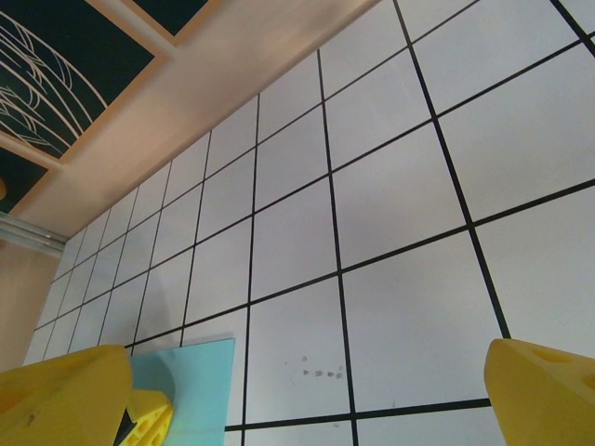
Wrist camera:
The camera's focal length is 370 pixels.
In this image, the depth of the point at <204, 58> is roughly 19.4in.
For the point at <539, 290> versus the point at <282, 109>, closer to the camera is the point at <539, 290>.
In camera coordinates, the point at <553, 196> has a depth of 8.2in.
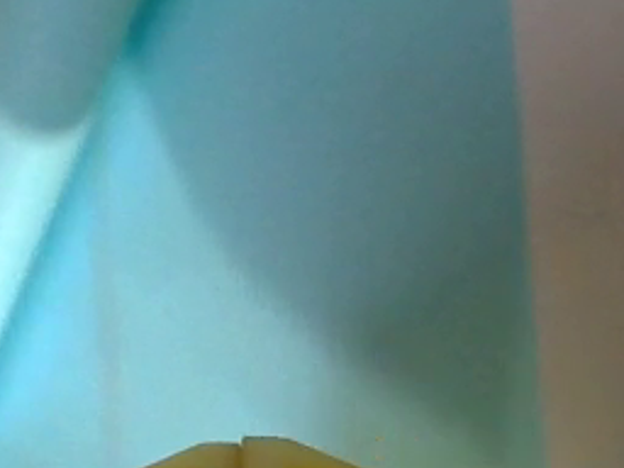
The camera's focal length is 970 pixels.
In this image, the depth of the point at <176, 279> is roughly 4.3in.
In camera coordinates, the point at <340, 125> has a depth of 3.5in.
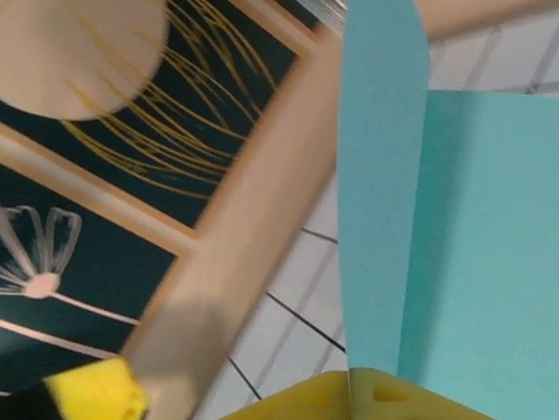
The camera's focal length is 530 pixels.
In this image, the depth of the point at <116, 223> is roughly 29.0in.
In camera coordinates, the point at <170, 188> has a depth of 29.8in.
